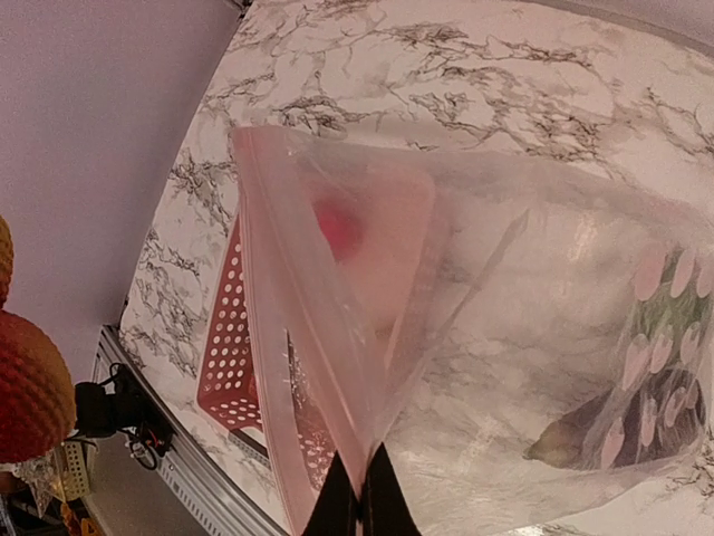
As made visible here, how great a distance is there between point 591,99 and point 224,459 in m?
0.619

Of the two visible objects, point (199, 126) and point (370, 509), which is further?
point (199, 126)

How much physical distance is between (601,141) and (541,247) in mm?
124

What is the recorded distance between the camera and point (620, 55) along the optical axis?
0.912 feet

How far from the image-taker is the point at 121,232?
0.657 metres

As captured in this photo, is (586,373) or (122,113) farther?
(122,113)

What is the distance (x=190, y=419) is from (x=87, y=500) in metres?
0.650

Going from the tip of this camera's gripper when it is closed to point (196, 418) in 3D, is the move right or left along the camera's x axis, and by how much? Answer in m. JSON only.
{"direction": "left", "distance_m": 0.225}

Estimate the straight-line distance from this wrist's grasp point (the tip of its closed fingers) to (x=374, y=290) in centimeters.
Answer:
23.1

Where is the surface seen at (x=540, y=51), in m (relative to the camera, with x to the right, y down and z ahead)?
(0.200, -0.220, 0.323)

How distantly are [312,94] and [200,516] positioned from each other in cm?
65.1

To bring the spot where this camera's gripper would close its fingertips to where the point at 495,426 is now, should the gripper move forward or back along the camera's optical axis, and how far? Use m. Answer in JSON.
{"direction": "forward", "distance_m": 0.182}

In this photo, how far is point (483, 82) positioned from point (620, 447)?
0.369 m

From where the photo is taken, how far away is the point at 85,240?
0.602 meters

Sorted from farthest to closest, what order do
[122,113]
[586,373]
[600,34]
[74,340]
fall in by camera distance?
[74,340], [122,113], [600,34], [586,373]

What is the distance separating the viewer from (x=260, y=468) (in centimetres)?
44.0

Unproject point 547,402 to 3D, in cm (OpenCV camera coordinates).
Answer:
(15.9, 11.0, 26.6)

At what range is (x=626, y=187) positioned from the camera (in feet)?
0.900

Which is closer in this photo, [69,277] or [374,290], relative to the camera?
[374,290]

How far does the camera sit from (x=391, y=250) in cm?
32.4

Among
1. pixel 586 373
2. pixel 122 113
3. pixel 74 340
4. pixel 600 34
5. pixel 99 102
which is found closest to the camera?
pixel 586 373

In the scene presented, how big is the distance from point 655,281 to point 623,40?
0.809 feet

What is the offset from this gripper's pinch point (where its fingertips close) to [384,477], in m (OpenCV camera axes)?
(0.007, -0.004, -0.015)

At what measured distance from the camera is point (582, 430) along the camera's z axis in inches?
9.90

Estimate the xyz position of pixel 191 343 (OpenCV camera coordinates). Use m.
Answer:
(-0.232, 0.117, 0.533)

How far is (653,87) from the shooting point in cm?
26.1

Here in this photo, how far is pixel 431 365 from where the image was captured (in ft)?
0.981
